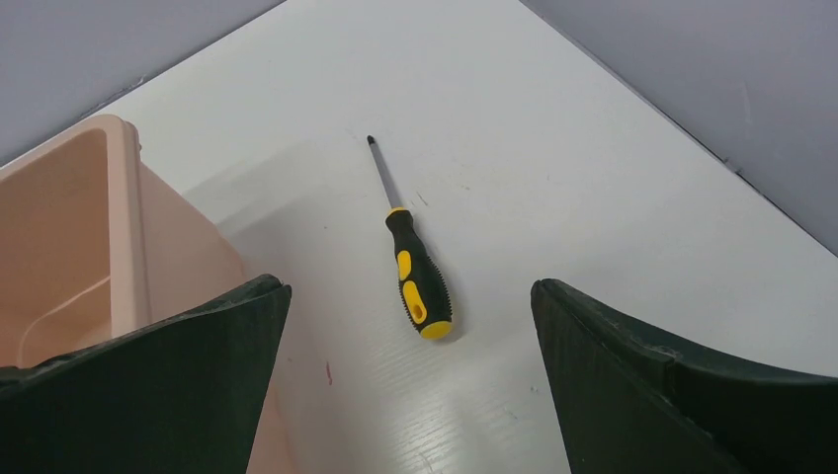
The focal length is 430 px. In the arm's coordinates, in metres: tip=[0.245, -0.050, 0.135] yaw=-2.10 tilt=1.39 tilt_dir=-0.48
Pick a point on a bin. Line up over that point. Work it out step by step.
Bin: at (89, 237)
Going straight down, the gripper lands at: (475, 367)
Offset right in the image ≈ -0.261 m
Offset up in the image ≈ 0.090 m
Image right, in the arm's axes = (cos(yaw), sin(yaw)) = (cos(-2.10), sin(-2.10)) = (-0.505, -0.863)
Image up, in the arm's axes = (-sin(yaw), cos(yaw)) = (0.863, -0.505)
Move = offset right × image right + offset up × image up = -0.261 × (-0.505, -0.863) + 0.090 × (0.863, -0.505) = (0.209, 0.180) m
Goal = tip + move = (0.245, -0.050) + (0.209, 0.180) = (0.454, 0.130) m
Distance to move = √(0.209² + 0.180²) = 0.276 m
Already lined up (within 0.02 m)? 0.276 ≥ 0.02, so no
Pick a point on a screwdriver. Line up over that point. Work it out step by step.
Screwdriver: at (415, 269)
Going straight down, the gripper lands at: (475, 367)
Offset right in the image ≈ -0.030 m
Offset up in the image ≈ 0.058 m
Image right, in the arm's axes = (cos(yaw), sin(yaw)) = (cos(-2.10), sin(-2.10)) = (-0.505, -0.863)
Image up, in the arm's axes = (-sin(yaw), cos(yaw)) = (0.863, -0.505)
Move = offset right × image right + offset up × image up = -0.030 × (-0.505, -0.863) + 0.058 × (0.863, -0.505) = (0.065, -0.003) m
Goal = tip + move = (0.245, -0.050) + (0.065, -0.003) = (0.310, -0.053) m
Distance to move = √(0.065² + (-0.003)²) = 0.065 m
Already lined up (within 0.02 m)? 0.065 ≥ 0.02, so no
